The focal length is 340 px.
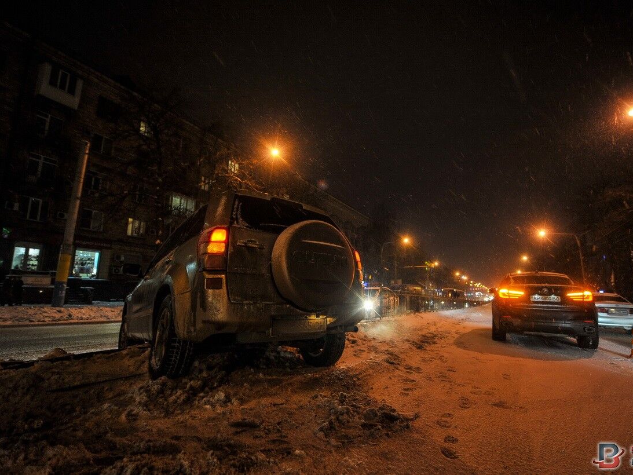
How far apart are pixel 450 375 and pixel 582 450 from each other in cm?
221

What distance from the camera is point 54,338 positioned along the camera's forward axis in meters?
7.96

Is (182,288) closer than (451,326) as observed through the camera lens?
Yes

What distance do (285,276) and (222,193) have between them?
1.16 metres

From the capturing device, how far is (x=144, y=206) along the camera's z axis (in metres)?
31.4

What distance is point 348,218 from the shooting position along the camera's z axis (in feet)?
236

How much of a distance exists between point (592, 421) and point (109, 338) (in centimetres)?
896

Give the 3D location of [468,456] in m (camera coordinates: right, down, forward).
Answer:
(1.03, 1.49, 2.25)

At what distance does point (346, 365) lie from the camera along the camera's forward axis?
15.0 feet

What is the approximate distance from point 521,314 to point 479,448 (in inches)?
220

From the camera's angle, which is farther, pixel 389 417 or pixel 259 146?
pixel 259 146

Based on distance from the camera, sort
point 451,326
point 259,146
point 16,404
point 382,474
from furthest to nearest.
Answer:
point 259,146, point 451,326, point 16,404, point 382,474

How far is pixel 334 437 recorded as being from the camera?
2451mm

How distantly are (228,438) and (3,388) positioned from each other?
2294mm

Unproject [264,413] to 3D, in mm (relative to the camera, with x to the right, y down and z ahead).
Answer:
(-428, 1477, 2868)

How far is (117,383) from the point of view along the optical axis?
12.1 ft

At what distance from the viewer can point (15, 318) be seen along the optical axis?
1124 cm

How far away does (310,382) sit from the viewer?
148 inches

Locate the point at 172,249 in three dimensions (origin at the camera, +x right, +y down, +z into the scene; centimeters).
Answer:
(-183, 15, 442)

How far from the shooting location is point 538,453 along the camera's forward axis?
2305mm

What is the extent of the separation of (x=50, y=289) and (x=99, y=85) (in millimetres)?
20280

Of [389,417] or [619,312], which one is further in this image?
[619,312]

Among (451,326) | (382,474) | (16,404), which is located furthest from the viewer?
(451,326)
